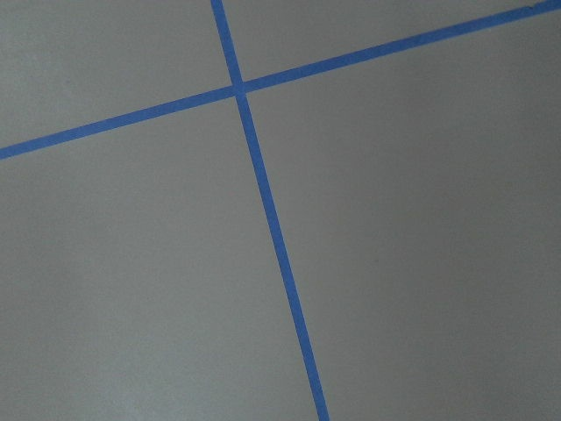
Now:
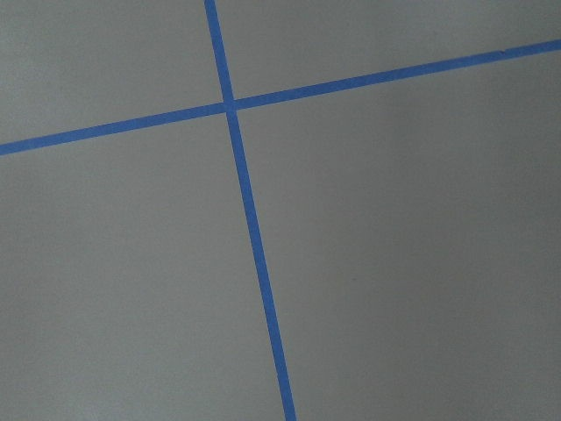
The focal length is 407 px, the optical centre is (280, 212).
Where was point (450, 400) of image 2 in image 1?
[478, 376]
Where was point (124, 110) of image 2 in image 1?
[132, 101]
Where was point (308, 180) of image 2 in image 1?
[324, 161]
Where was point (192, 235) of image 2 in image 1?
[210, 224]
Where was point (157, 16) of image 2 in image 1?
out of view
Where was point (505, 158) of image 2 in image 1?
[534, 125]
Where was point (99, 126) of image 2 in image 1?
[109, 119]
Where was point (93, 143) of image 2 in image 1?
[104, 137]
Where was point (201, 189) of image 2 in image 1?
[215, 177]
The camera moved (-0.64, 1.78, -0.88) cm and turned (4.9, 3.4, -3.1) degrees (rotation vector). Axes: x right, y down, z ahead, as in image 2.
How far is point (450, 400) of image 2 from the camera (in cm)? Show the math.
Match in image 1: (478, 376)
Lens distortion: small
Without the rotation = (478, 376) rotated by (-4.9, -3.4, 3.1) degrees = (446, 423)
Disparity in y = 423 − 400 = 23 px
Pixels from centre = 423 − 212 = 211 px
Depth = (focal length × move down − pixels from centre × move ahead) ÷ disparity = (407 × 1.78 − 211 × (-0.88)) ÷ 23 = (724.46 − (-185.68)) ÷ 23 = 910.14 ÷ 23 = 39.6 cm
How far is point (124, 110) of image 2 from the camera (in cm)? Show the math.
Match in image 1: (132, 101)
Lens distortion: small
Without the rotation = (132, 101) rotated by (-4.9, -3.4, 3.1) degrees = (113, 127)
Disparity in y = 127 − 110 = 17 px
Pixels from centre = 127 − 212 = -85 px
Depth = (focal length × move down − pixels from centre × move ahead) ÷ disparity = (407 × 1.78 − (-85) × (-0.88)) ÷ 17 = (724.46 − 74.8) ÷ 17 = 649.66 ÷ 17 = 38.2 cm
